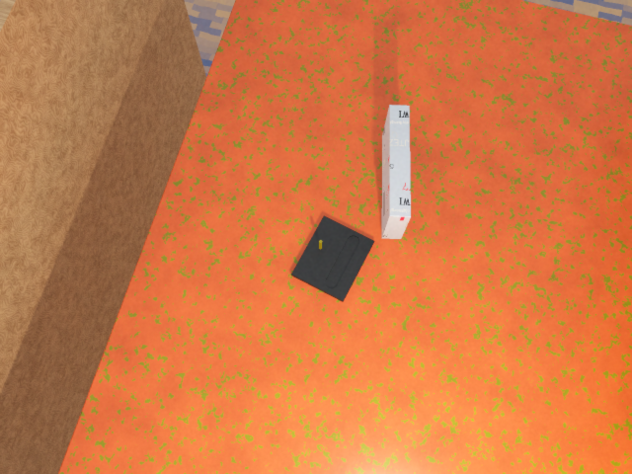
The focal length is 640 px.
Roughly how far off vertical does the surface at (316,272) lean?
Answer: 90°.
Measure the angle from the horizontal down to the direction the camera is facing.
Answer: 73°.
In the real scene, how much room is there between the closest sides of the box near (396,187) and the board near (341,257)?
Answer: 1.4cm.
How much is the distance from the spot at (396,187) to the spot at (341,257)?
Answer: 15.3cm.
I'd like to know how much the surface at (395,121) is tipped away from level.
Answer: 1°.
